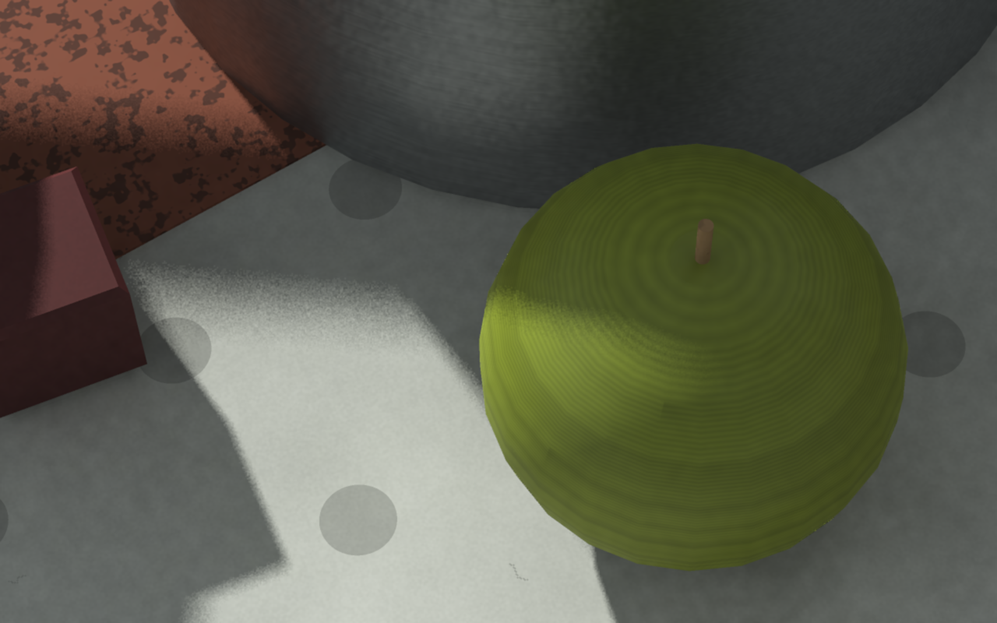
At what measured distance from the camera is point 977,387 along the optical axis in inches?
20.67

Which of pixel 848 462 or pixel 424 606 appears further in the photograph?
pixel 424 606

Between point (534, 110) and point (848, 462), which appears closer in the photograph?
point (848, 462)

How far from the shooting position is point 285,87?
0.54m

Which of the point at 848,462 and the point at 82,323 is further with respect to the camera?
the point at 82,323

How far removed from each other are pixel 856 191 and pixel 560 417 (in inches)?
4.27

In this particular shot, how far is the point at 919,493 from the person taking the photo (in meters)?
0.52

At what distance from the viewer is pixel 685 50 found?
0.50 meters

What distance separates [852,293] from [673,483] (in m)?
0.04

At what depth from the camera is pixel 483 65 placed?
502mm

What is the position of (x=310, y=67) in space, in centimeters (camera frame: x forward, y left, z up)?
(52.8, 3.5, 4.5)

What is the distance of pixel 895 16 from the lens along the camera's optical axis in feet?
1.68

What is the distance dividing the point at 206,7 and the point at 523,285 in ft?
0.35

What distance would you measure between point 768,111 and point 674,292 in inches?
2.92

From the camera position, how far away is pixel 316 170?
549 millimetres

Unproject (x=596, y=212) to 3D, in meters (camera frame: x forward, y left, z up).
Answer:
(0.471, -0.016, 0.016)

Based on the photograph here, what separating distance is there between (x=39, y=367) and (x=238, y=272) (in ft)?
0.15

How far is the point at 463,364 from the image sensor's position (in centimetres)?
52.8

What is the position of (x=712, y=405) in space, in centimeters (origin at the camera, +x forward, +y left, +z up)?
(45.5, -3.4, -1.5)

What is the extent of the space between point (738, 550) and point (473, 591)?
5.5 centimetres

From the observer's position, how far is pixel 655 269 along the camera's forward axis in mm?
461
